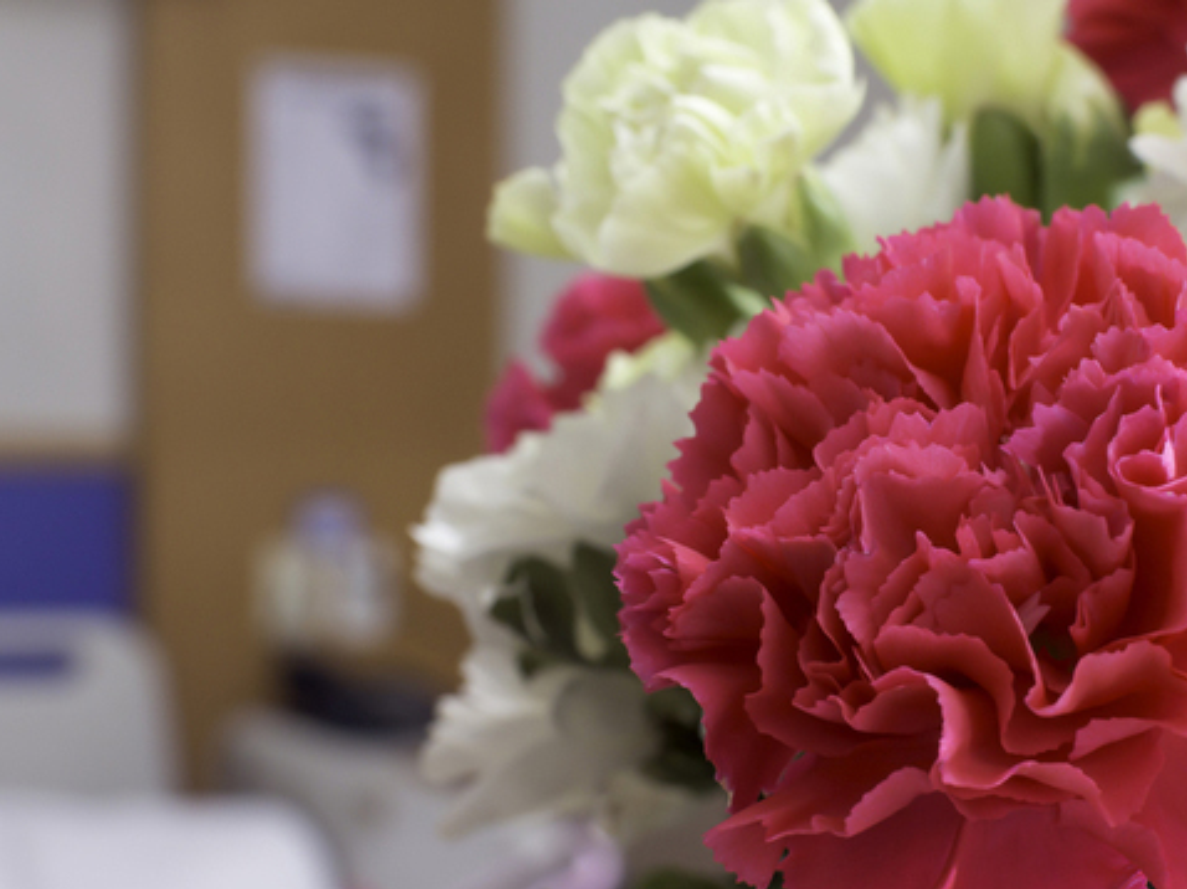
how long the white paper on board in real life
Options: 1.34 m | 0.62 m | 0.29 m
0.29 m
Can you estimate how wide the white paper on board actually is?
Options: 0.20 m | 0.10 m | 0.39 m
0.20 m
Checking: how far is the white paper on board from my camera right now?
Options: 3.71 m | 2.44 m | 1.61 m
2.44 m
